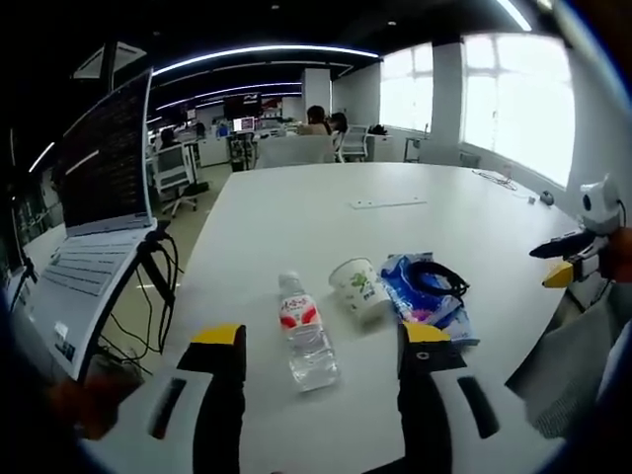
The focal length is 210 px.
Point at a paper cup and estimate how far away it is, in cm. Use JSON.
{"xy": [358, 286], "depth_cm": 27.5}
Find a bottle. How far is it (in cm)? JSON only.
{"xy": [323, 367], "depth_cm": 20.9}
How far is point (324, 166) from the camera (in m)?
1.08
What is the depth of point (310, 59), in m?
3.99
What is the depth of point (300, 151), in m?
1.18
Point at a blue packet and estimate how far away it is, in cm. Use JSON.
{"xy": [416, 306], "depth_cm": 28.1}
